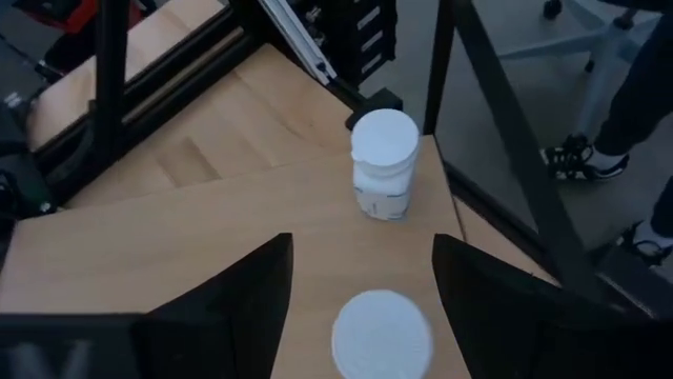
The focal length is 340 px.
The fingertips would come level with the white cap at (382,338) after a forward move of 0.8 inches.
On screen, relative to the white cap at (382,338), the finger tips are higher.
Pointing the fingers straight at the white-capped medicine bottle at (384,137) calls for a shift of 0.6 inches right and 0.7 inches up.
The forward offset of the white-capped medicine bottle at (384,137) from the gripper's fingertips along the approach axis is 3.9 inches.
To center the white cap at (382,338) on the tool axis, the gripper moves 0.3 inches right and 2.2 inches down.
